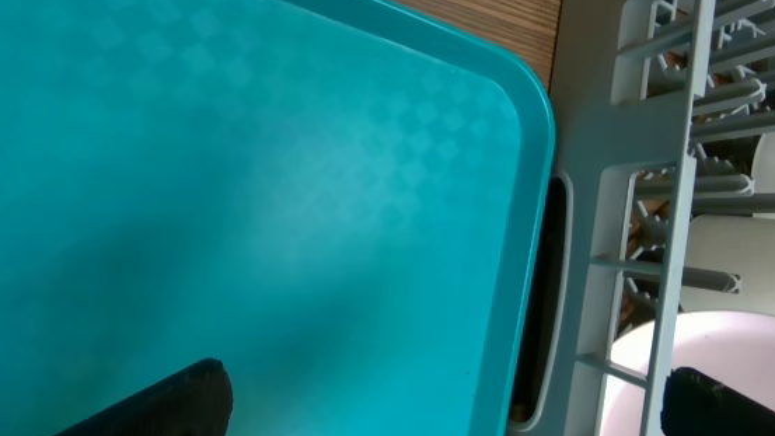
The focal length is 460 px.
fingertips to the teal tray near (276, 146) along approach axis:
15.2 cm
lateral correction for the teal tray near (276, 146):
left
